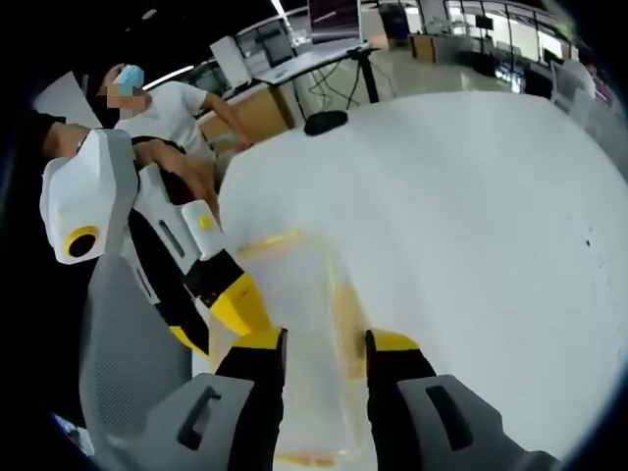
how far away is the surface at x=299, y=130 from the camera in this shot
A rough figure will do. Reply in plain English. Estimated at 44 centimeters.
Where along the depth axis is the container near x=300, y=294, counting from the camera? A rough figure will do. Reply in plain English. The depth is 21 centimeters.
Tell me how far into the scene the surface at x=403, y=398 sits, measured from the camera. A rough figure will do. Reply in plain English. 5 centimeters.
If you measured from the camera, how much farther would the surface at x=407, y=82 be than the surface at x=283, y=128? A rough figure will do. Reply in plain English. The surface at x=407, y=82 sits 46 centimeters further back.
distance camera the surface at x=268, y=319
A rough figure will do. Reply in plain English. 11 centimeters or so.
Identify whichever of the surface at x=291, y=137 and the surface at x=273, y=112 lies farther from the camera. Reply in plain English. That's the surface at x=273, y=112.
